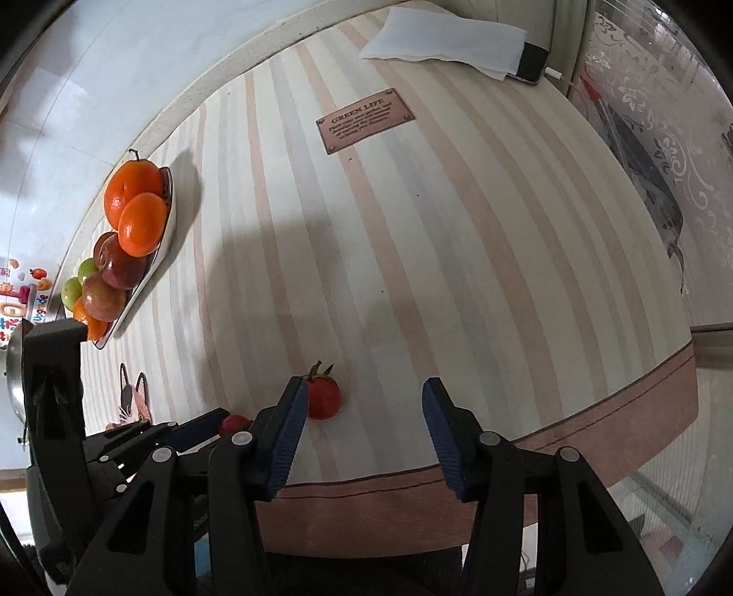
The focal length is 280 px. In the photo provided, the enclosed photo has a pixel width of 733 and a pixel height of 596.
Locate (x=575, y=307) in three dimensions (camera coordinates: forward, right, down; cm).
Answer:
(13.3, 12.4, -0.2)

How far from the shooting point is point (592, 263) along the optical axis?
131 mm

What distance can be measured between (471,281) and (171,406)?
29.0 cm

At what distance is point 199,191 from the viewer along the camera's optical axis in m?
0.240

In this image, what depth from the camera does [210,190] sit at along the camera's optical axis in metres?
0.233

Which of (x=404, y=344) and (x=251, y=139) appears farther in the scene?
(x=251, y=139)

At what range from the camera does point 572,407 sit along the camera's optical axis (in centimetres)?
12.8

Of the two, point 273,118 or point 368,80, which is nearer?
point 368,80

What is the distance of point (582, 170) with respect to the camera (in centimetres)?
13.4

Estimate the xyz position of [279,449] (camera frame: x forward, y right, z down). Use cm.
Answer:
(7.3, -2.5, 4.0)

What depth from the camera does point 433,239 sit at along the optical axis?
0.536 feet

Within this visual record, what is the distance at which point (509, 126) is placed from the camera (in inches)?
5.98

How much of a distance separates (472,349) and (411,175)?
11.7 cm

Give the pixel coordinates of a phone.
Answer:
(532, 62)

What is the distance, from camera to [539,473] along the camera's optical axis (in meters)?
0.056

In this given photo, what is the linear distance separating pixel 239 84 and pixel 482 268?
0.368 metres

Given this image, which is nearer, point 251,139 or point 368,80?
point 368,80

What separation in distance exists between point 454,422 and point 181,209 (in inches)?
12.45

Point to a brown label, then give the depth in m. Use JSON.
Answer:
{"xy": [364, 120], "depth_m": 0.187}
